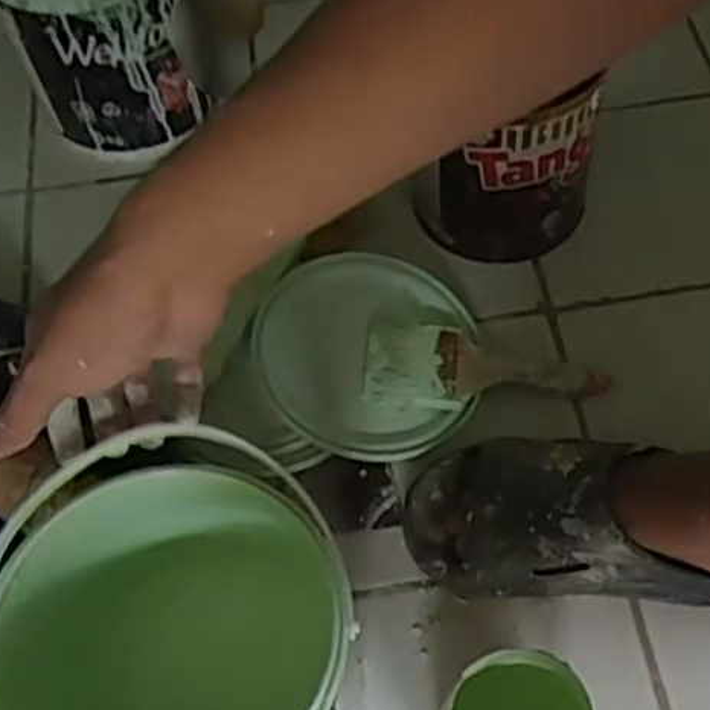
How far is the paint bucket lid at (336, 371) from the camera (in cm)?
70.0
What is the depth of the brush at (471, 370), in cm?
70.0
